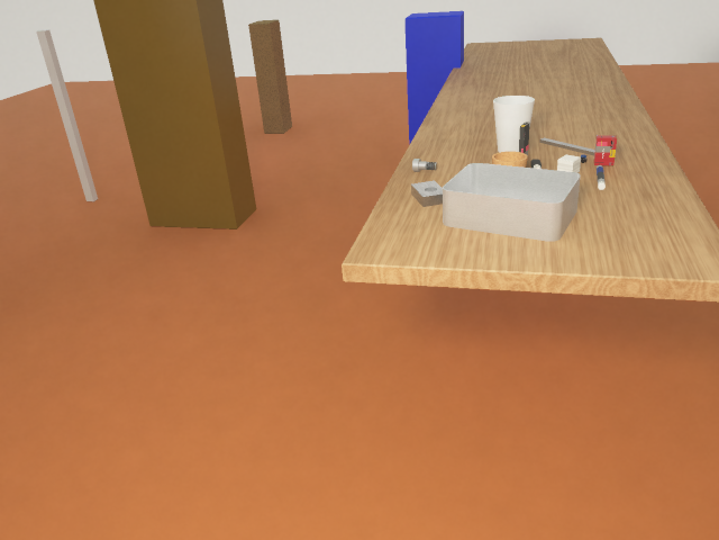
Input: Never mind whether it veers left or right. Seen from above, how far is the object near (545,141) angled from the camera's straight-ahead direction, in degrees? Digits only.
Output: 33
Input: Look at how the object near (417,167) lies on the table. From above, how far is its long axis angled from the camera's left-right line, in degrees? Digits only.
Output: 21
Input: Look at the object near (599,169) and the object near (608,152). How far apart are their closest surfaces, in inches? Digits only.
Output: 0.4
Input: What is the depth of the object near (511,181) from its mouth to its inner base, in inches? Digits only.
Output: 2.2
